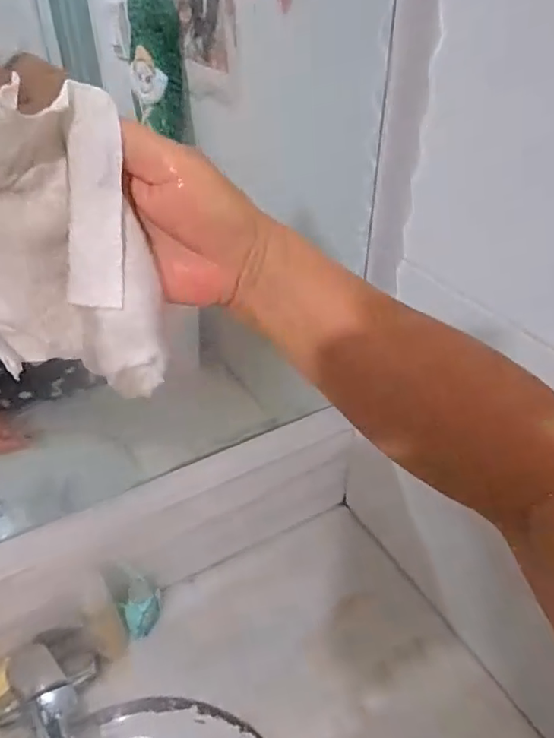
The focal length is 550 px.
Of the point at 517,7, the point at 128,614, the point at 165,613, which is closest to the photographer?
the point at 517,7

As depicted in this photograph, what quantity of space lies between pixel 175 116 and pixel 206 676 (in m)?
0.82

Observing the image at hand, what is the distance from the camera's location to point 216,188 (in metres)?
0.28

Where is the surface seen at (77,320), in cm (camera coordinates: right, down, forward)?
(-11.1, -2.7, 29.7)

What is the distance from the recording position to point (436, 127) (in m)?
0.47

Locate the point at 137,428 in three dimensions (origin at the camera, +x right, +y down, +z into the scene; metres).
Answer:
(-0.247, 0.104, 0.954)

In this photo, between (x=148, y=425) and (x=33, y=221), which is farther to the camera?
(x=148, y=425)

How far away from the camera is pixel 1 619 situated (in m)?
0.65

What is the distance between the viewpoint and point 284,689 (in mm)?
686

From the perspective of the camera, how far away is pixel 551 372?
448 millimetres

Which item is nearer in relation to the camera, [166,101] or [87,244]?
[87,244]

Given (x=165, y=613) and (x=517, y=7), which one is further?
(x=165, y=613)

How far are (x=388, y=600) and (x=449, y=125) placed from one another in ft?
1.80

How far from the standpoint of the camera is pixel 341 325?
0.996 ft

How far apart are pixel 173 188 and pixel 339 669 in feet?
2.08

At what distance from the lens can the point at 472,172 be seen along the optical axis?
461mm

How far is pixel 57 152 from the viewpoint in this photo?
252mm

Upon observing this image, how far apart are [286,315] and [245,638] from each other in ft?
1.83

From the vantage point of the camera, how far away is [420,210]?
51.4cm

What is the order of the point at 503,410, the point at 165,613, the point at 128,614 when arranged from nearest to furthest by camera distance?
the point at 503,410
the point at 128,614
the point at 165,613

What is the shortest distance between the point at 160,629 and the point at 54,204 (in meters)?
0.61

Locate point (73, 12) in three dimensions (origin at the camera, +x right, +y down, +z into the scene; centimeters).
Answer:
(-54.7, -95.1, 142.8)

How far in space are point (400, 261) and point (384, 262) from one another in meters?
0.02
